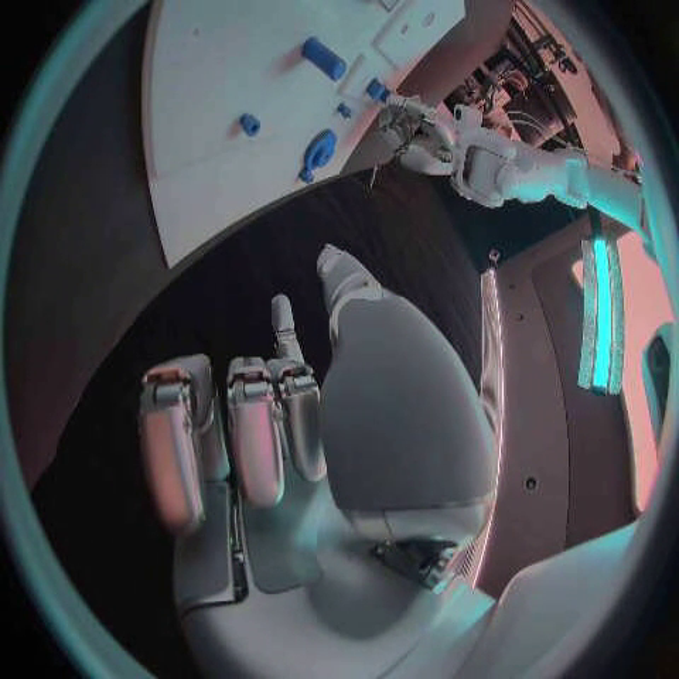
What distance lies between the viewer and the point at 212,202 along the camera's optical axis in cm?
16.2

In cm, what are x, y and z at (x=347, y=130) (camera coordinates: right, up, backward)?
(2.2, 28.6, -25.2)

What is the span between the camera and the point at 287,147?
7.50 inches

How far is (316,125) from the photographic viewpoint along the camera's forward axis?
19.0 cm

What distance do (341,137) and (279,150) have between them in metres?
0.15

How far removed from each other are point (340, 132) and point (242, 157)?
0.616 feet

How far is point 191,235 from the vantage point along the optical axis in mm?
168

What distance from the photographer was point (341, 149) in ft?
0.98

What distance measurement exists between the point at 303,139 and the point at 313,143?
0.083ft

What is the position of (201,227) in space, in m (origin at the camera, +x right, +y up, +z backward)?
(-0.153, 0.103, -0.173)

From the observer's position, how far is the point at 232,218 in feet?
0.71

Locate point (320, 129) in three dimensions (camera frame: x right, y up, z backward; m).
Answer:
(-0.019, 0.234, -0.203)

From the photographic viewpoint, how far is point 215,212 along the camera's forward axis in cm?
17.8

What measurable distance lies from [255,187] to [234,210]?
36 mm

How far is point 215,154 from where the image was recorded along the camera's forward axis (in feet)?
0.39

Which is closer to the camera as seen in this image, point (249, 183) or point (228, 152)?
point (228, 152)

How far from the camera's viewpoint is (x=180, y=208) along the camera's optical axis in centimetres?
12.6

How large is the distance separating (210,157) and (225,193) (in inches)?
2.14

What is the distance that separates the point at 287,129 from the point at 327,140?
3.38 inches
